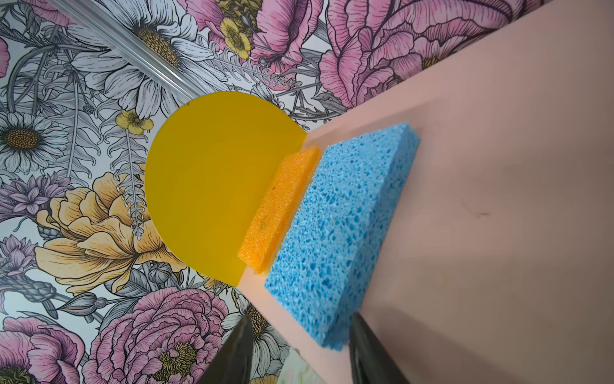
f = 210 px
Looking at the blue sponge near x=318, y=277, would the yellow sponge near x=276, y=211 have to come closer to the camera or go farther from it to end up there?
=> Closer
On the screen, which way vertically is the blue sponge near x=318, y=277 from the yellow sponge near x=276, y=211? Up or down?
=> Down
